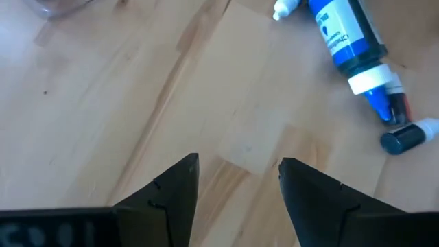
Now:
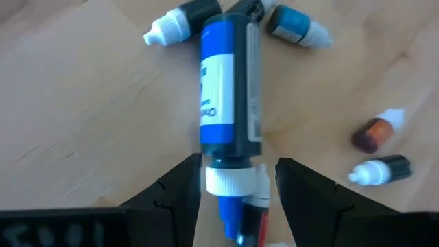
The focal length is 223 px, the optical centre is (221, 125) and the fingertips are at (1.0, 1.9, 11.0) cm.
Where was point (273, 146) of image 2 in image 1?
[390, 58]
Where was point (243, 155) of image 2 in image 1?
[376, 56]
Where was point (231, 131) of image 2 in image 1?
[364, 42]
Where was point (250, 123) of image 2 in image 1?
[375, 32]
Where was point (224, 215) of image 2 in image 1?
[375, 105]
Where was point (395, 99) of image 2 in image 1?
out of view
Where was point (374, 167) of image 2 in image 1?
out of view
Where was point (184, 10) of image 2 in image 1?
out of view
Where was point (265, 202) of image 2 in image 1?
[400, 89]
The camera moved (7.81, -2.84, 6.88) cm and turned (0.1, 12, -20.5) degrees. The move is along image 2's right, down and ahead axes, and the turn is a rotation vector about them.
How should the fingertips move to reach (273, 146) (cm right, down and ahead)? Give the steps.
Match in image 1: (390, 58)
Lens distortion: small
Corrected for the turn = (390, 58) rotated by (-0.1, -12, 20.5) degrees = (337, 115)
Parallax in x = 337 - 273 = 64 px
Pixels from centre = 337 - 221 = 116 px
Depth = (focal length * move right - pixels from centre * move ahead) / parallax = (223 * 7.81 - 116 * 6.88) / 64 = (1741.63 - 798.08) / 64 = 943.55 / 64 = 14.7 cm
Right of the camera = (x - centre x) * depth / focal length = (273 - 221) * 14.7 / 223 = 3.4 cm
Down from the camera = (y - centre y) * depth / focal length = (146 - 125) * 14.7 / 223 = 1.4 cm
From the fingertips = (right, down, depth) - fingertips = (3.4, 1.4, 14.7) - (1.0, 1.9, 11.0) = (2.4, -0.5, 3.7) cm
Between the fingers? no
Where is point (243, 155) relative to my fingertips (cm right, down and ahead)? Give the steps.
Match in image 1: (376, 56)
Lens distortion: small
Corrected for the turn = (376, 56) rotated by (-0.1, -12, 20.5) degrees = (327, 109)
Parallax in x = 327 - 243 = 84 px
Pixels from centre = 327 - 221 = 106 px
Depth = (focal length * move right - pixels from centre * move ahead) / parallax = (223 * 7.81 - 106 * 6.88) / 84 = (1741.63 - 729.28) / 84 = 1012.35 / 84 = 12.1 cm
Right of the camera = (x - centre x) * depth / focal length = (243 - 221) * 12.1 / 223 = 1.2 cm
Down from the camera = (y - centre y) * depth / focal length = (155 - 125) * 12.1 / 223 = 1.6 cm
From the fingertips = (right, down, depth) - fingertips = (1.2, 1.6, 12.1) - (1.0, 1.9, 11.0) = (0.2, -0.3, 1.1) cm
Between the fingers? maybe
